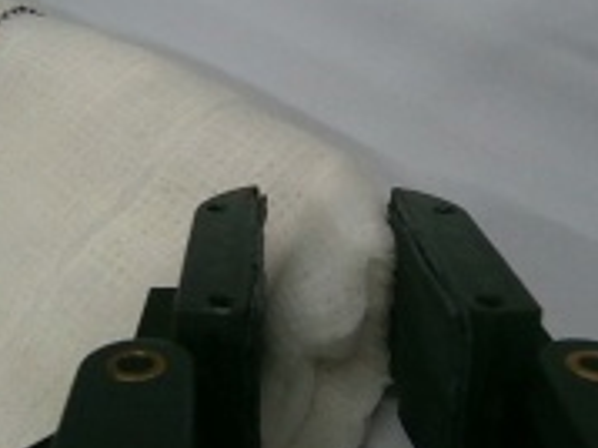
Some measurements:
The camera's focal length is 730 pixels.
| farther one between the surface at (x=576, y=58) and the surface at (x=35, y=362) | surface at (x=576, y=58) |
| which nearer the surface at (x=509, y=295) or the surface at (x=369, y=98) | surface at (x=509, y=295) |
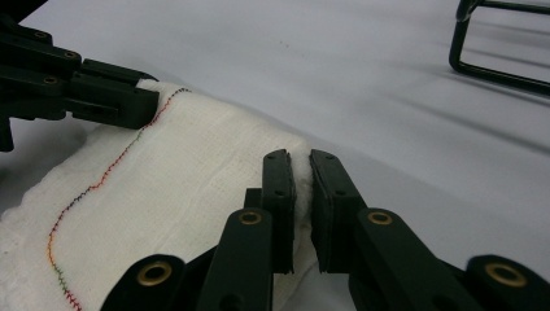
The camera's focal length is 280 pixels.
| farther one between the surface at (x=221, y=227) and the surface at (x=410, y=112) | surface at (x=410, y=112) |
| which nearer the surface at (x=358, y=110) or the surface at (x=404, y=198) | surface at (x=404, y=198) |
